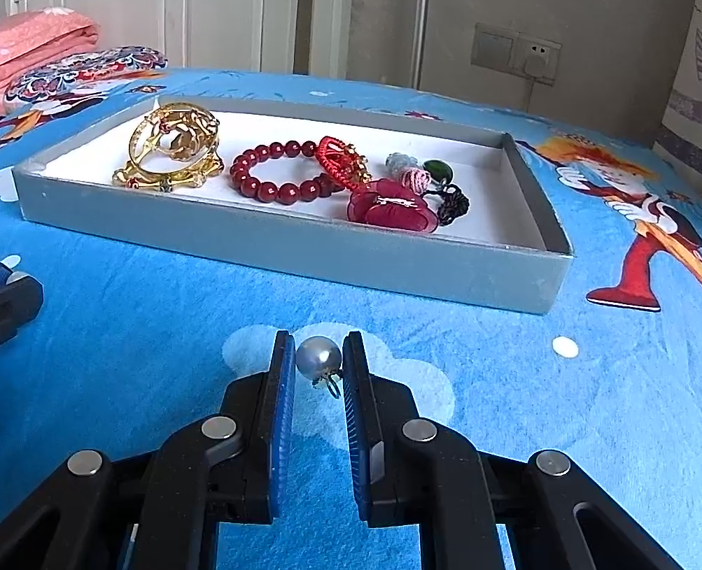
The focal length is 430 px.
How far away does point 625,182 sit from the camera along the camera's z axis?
0.356 meters

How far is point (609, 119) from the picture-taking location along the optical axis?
71.0 centimetres

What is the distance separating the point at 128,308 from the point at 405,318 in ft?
0.381

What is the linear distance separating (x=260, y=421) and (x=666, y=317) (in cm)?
22.2

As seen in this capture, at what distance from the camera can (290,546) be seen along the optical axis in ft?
0.329

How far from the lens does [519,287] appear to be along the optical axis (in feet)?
0.583

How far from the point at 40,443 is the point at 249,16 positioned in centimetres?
99.5

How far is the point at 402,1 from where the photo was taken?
0.745 metres

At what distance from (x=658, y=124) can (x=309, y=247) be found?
85.9 cm

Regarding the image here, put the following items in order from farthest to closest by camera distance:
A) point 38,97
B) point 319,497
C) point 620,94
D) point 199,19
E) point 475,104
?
point 199,19 > point 620,94 > point 38,97 > point 475,104 > point 319,497

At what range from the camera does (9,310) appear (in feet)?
0.416

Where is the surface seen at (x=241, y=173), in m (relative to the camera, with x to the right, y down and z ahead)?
(-0.066, -0.066, 0.247)

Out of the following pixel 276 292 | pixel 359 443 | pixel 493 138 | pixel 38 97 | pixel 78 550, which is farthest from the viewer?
pixel 38 97

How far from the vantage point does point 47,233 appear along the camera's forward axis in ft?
0.654

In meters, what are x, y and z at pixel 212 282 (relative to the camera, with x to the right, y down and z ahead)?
(-0.061, 0.000, 0.184)

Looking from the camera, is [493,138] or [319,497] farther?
[493,138]

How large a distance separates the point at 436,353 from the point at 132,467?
12.0 cm

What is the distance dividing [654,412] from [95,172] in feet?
1.138

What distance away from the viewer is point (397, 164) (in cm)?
27.1

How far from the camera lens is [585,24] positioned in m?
0.630

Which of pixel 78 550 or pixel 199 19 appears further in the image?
pixel 199 19

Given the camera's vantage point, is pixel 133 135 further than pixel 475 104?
No

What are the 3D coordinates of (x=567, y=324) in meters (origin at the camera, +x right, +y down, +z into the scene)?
(0.101, 0.020, 0.183)
